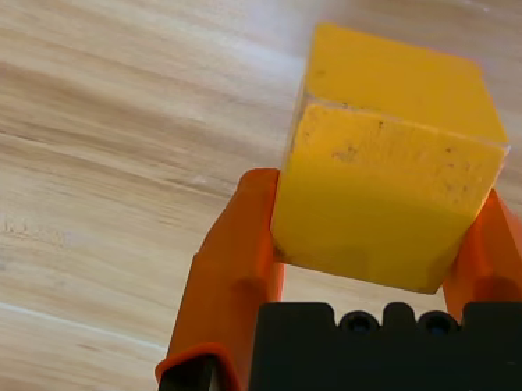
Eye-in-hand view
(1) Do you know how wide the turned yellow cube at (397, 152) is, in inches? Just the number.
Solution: 1.6
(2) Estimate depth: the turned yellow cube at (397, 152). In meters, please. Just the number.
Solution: 0.107
